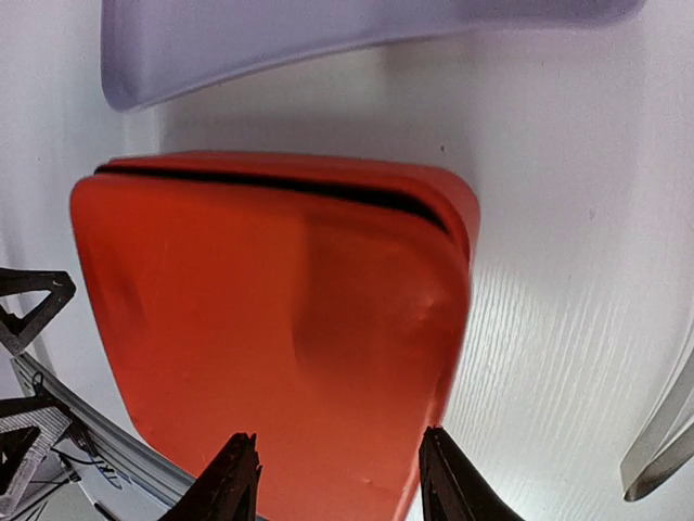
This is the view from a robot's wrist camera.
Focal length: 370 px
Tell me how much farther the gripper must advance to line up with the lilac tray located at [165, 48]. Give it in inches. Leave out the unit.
6.3

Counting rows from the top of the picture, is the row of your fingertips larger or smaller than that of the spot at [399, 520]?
smaller

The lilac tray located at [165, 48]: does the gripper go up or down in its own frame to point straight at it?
up

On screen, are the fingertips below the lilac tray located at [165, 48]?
yes

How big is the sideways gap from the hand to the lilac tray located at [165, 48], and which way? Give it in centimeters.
left: 10.2

